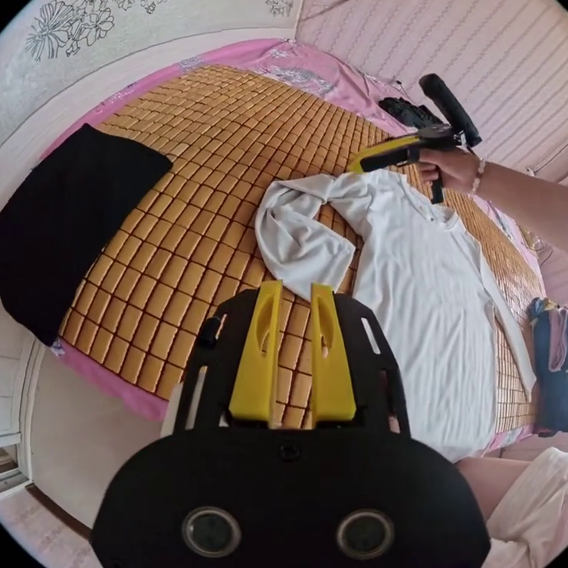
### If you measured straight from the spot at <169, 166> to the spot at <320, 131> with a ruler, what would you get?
448 mm

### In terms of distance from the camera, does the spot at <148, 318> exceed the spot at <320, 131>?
No

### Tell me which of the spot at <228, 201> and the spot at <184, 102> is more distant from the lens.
The spot at <184, 102>

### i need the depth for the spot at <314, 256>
364 mm

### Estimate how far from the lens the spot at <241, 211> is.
370 mm

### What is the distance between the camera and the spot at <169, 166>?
345 mm

